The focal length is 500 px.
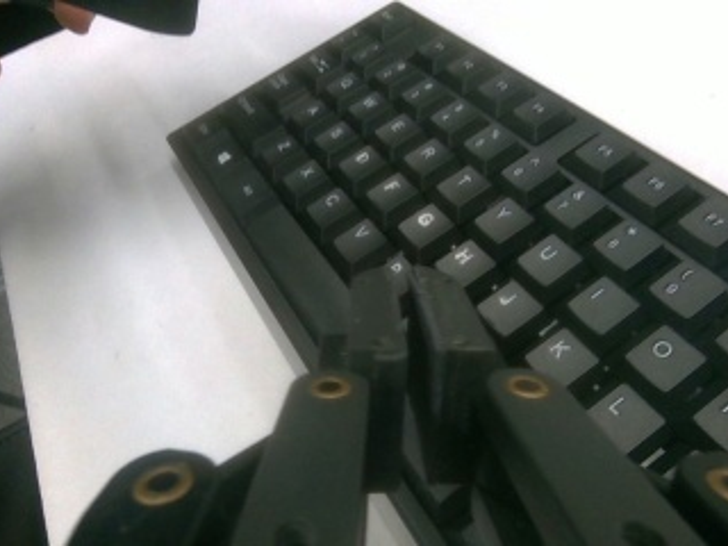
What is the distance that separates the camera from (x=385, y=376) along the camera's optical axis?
0.069 m

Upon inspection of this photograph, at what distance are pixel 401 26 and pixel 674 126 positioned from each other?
120mm

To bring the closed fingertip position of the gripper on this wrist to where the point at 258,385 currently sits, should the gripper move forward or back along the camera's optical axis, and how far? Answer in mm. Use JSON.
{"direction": "forward", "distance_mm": 46}

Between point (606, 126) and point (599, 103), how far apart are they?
1.68 inches

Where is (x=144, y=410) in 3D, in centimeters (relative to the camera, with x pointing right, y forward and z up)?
(-7.2, 16.2, -4.5)

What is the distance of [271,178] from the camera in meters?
0.187

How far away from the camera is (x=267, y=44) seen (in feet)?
0.891

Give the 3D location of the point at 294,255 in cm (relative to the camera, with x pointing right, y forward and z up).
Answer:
(-2.3, 16.3, 0.6)

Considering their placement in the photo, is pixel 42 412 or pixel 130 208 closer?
pixel 42 412

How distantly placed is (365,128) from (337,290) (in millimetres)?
71

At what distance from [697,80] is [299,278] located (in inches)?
7.03

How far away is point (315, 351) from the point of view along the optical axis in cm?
13.9

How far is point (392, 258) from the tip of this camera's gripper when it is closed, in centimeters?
4.2

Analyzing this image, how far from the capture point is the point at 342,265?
6.26 inches

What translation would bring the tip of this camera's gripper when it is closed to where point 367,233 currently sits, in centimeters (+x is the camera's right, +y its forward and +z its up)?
(-0.6, 4.7, 1.9)

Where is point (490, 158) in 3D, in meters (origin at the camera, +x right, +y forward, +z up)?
(0.042, 0.165, 0.038)

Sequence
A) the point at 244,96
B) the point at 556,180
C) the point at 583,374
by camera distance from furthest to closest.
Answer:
the point at 244,96 > the point at 556,180 > the point at 583,374

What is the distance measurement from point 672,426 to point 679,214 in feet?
0.202

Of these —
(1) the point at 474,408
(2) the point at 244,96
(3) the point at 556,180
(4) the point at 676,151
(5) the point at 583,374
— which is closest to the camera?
(1) the point at 474,408

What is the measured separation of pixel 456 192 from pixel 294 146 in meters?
0.068

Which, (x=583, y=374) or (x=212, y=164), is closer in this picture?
(x=583, y=374)

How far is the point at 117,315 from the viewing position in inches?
7.30

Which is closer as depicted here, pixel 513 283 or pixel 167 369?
pixel 513 283

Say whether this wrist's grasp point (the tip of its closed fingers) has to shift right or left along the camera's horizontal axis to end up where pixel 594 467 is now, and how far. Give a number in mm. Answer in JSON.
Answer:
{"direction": "right", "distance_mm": 18}

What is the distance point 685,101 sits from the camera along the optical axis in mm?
194

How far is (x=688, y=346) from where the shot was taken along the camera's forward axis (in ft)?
0.393

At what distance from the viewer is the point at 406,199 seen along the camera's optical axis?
16.4 cm
